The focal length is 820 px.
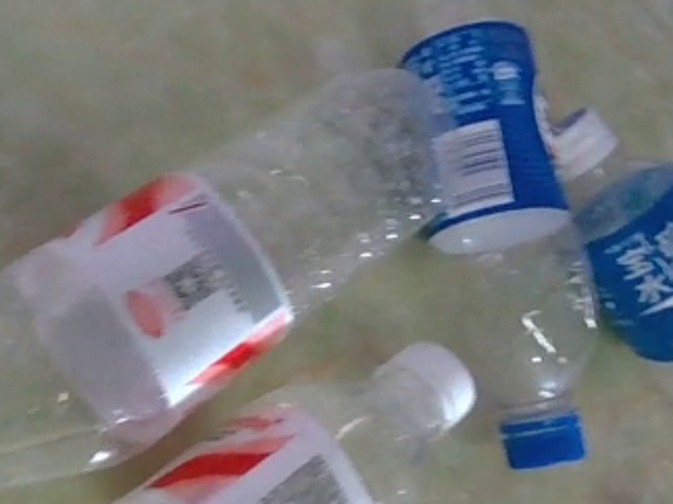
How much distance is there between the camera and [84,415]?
0.203 meters

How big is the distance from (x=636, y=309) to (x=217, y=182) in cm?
21.8

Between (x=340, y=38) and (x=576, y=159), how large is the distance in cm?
11.5

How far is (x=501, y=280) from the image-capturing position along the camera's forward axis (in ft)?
1.040

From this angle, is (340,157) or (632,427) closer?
(340,157)

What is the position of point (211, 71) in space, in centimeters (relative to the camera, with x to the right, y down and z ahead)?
(-4.9, -6.9, 32.3)

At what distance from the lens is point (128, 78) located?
11.85 inches

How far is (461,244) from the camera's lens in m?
0.325

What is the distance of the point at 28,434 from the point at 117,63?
0.153 meters

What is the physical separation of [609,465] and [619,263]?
9.5 cm

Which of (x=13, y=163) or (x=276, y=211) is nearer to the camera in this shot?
(x=276, y=211)

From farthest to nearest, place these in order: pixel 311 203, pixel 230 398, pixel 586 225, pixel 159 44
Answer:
pixel 586 225 → pixel 159 44 → pixel 230 398 → pixel 311 203

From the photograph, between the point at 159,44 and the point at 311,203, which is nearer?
the point at 311,203

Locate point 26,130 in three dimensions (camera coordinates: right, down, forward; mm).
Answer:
(-104, -41, 272)

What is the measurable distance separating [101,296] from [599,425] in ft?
0.874

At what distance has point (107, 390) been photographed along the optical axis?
8.04 inches

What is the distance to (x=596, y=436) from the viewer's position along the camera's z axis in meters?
0.384

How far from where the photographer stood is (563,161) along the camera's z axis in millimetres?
374

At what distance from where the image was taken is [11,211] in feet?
0.856

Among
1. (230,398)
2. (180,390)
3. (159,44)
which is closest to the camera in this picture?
(180,390)

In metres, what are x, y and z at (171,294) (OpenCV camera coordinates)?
(-0.044, 0.011, 0.215)

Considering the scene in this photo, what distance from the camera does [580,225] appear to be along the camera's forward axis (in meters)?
0.382

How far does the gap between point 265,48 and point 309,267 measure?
0.130m
